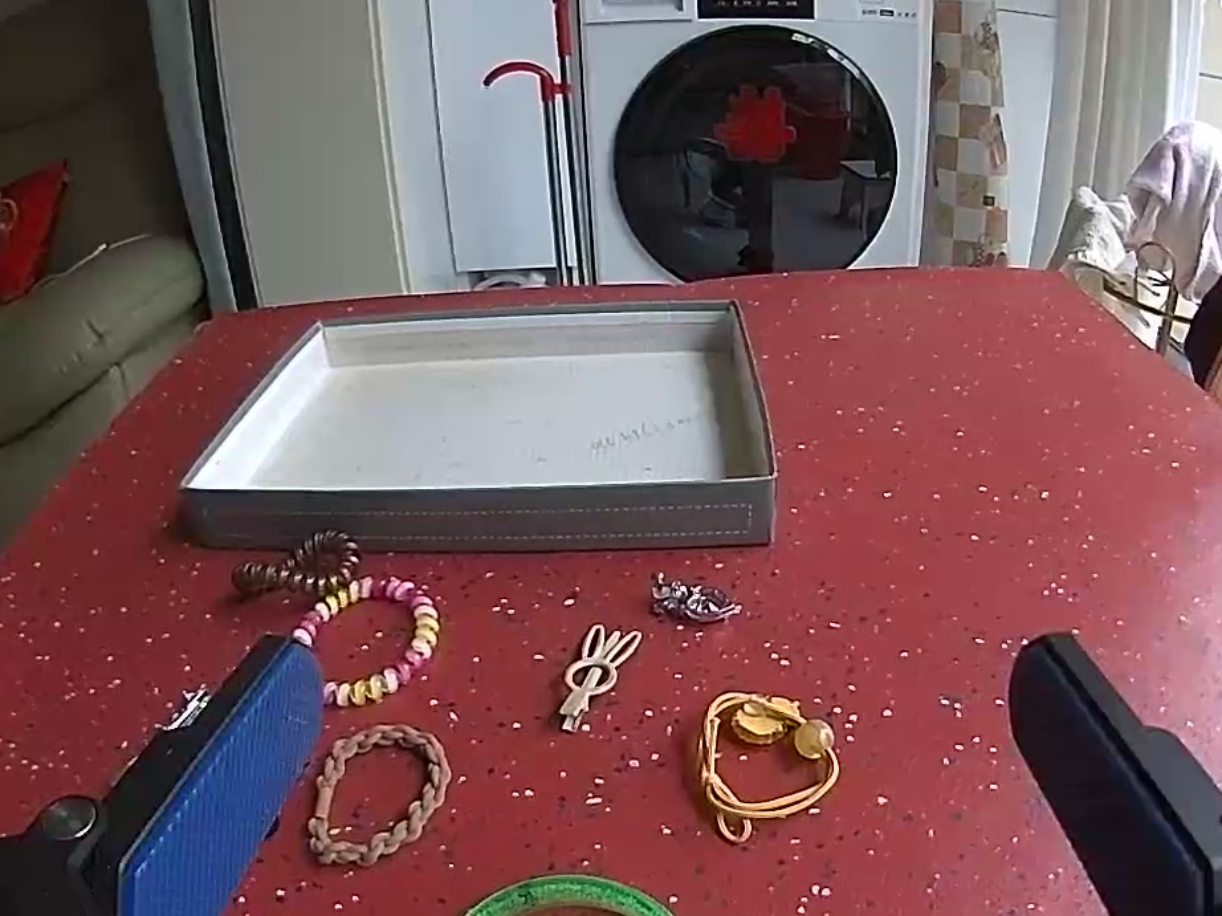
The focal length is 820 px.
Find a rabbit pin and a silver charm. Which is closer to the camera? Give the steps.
Rabbit pin: at (593, 674), depth: about 29.8 cm
Silver charm: at (696, 601), depth: about 33.1 cm
Comparison: 29.8 < 33.1
Closer: rabbit pin
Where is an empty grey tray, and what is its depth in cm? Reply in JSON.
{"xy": [473, 524], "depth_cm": 36.1}
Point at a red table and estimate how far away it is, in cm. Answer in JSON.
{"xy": [1017, 515], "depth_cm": 37.6}
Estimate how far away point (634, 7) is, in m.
1.237
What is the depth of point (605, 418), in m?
0.470
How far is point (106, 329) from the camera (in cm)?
89.6
